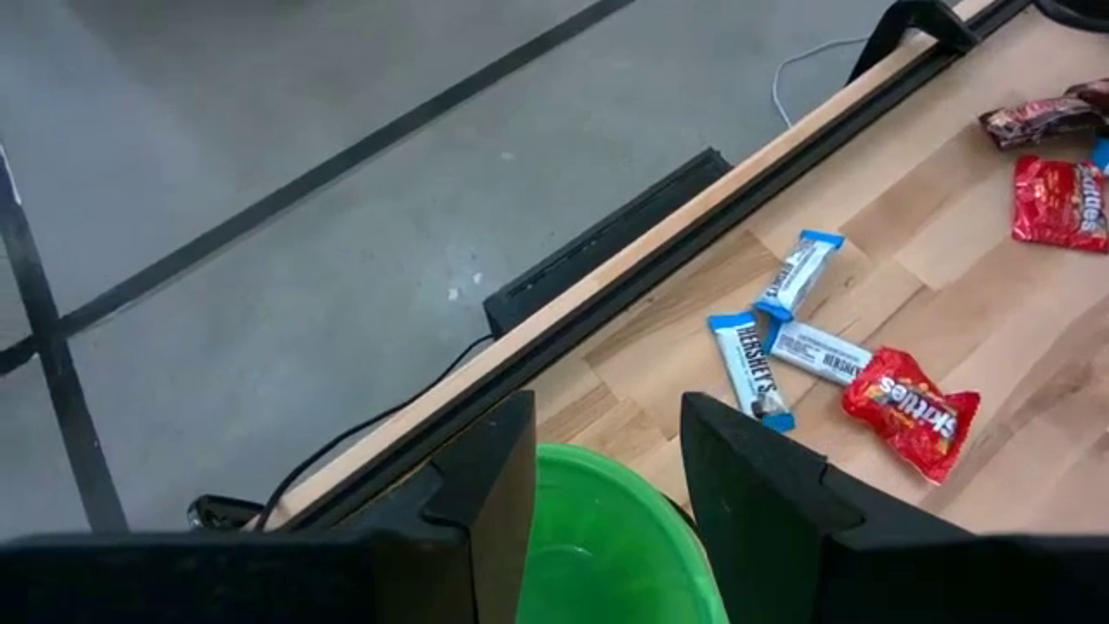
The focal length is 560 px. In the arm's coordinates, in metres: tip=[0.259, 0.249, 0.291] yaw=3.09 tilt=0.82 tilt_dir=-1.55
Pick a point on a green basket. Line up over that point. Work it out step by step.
Green basket: pixel (617, 569)
Spot straight below the gripper: (613, 535)
Offset right in the picture ≈ 0.003 m
Offset up in the picture ≈ -0.017 m
Picture right, in the arm's axes = (cos(yaw), sin(yaw)) = (cos(3.09), sin(3.09)) = (-0.999, 0.052)
Picture up, in the arm's axes = (-sin(yaw), cos(yaw)) = (-0.052, -0.999)
Move = offset right × picture right + offset up × picture up = 0.003 × (-0.999, 0.052) + (-0.017) × (-0.052, -0.999) = (-0.002, 0.017) m
New position = tip + move = (0.259, 0.249) + (-0.002, 0.017) = (0.257, 0.266) m
Length of the move = √((-0.002)² + 0.017²) = 0.017 m
Already lined up (within 0.02 m)? 0.017 < 0.02, so yes
